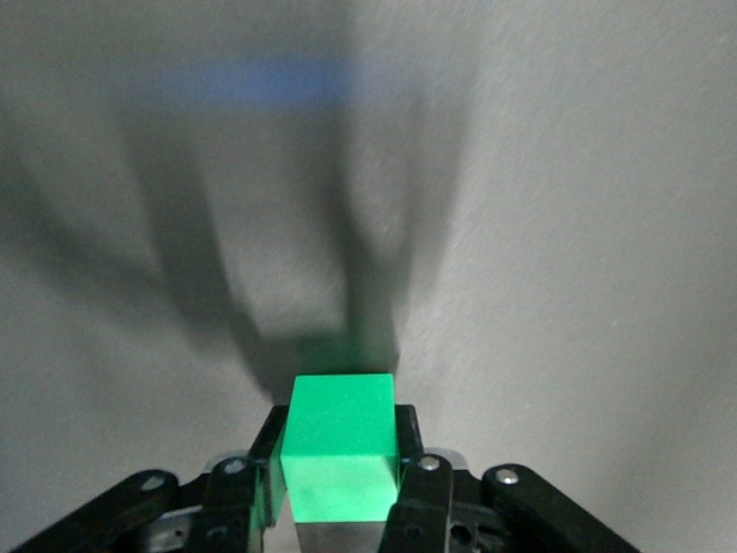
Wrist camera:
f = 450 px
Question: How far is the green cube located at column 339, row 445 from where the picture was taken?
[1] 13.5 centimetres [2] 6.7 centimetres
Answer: [1]

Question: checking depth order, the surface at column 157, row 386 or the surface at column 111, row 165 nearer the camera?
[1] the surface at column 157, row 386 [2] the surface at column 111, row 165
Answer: [2]

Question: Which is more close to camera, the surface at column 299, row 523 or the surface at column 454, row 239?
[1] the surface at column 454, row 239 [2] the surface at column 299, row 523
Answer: [1]

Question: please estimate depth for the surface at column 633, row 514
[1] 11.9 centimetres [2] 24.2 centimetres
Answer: [2]

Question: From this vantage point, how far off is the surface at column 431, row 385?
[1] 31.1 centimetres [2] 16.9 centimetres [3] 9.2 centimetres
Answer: [2]

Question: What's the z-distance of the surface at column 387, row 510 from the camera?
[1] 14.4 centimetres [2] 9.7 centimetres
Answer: [1]

